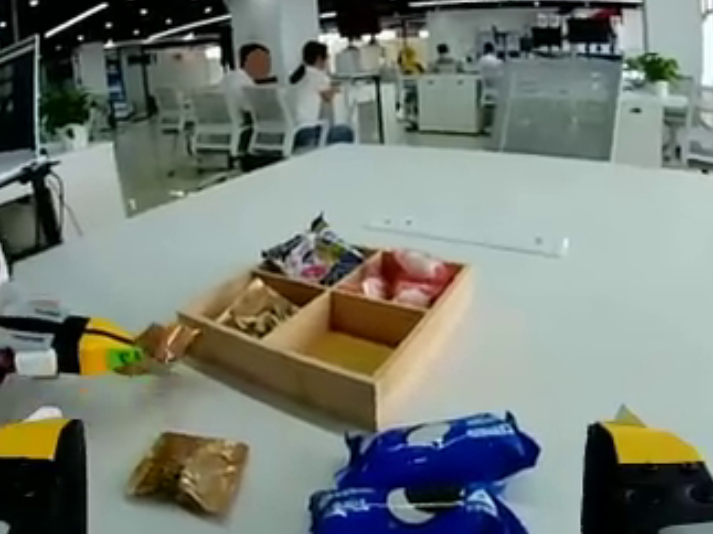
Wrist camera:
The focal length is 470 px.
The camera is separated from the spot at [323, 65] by 331.1 centimetres.
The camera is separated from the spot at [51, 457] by 7.8 centimetres.
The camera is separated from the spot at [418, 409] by 34.0 centimetres.
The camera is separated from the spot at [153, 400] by 35.5 centimetres.
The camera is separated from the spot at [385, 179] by 95.3 centimetres.
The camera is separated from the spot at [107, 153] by 197.8 centimetres.
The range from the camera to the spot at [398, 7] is 534.6 centimetres.
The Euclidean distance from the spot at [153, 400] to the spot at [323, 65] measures 338.8 centimetres.
